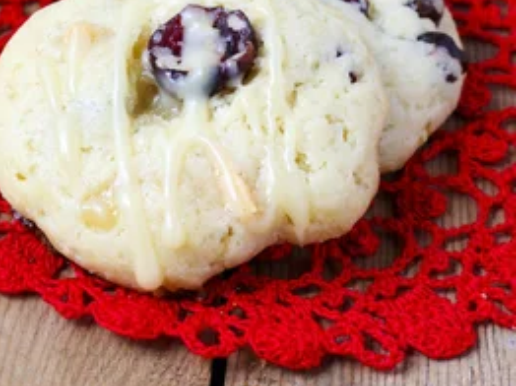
Question: Could a parallel gripper set to 7 mm close around the cranberry piece at (209, 48)? (yes/no)
Answer: no

Question: What's the length of the vector from the cranberry piece at (209, 48) to the cookie at (184, 121), in millimeters? Digits only.
Answer: 12

